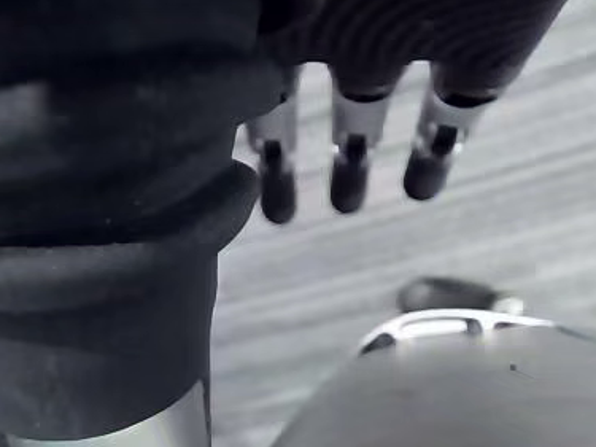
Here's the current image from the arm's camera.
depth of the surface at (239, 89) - 2.2 inches
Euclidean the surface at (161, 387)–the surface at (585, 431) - 3.9 inches
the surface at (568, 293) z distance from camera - 21.0 inches
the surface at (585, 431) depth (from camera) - 4.3 inches
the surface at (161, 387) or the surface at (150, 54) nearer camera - the surface at (150, 54)
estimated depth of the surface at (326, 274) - 24.5 inches
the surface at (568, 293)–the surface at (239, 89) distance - 22.9 inches
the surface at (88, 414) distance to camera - 2.5 inches
